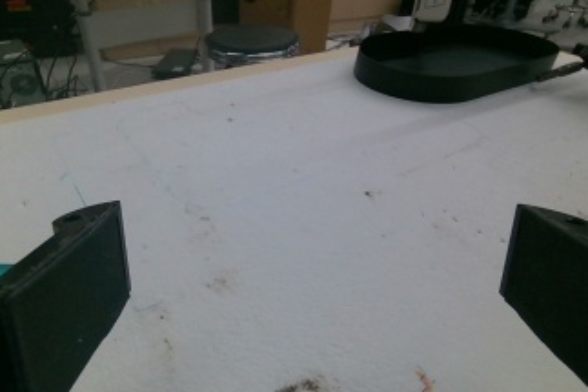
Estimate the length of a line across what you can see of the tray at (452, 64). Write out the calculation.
Physical span ≈ 24.4 cm
Edge pixels: (355, 64), (552, 64)
Apparent span = 552 - 355 = 197 px
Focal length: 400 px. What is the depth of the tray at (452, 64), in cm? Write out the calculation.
Distance = focal length × physical span / apparent span = 400 × 24.4 / 197 = 49.5 cm
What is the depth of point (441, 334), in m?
0.191
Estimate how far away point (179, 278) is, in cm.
21.4
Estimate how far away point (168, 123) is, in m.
0.378
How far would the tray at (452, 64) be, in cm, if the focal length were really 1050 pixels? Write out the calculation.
Distance = focal length × physical span / apparent span = 1050 × 24.4 / 197 = 130.1 cm
